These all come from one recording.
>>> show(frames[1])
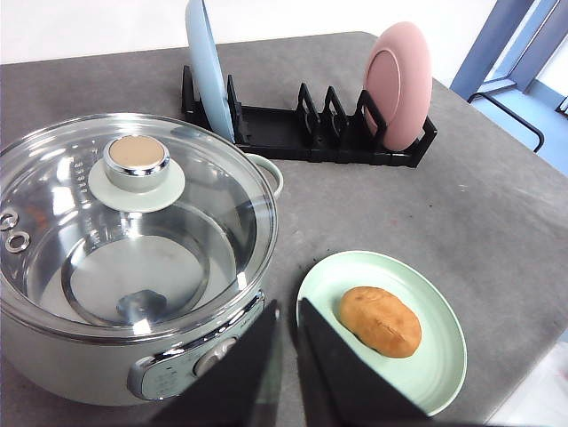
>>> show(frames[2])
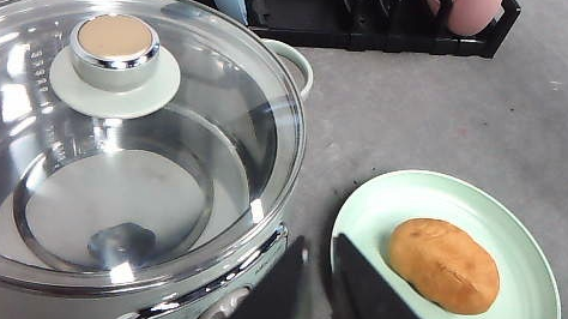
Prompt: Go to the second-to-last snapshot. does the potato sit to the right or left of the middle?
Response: Right

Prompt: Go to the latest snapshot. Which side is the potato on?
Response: Right

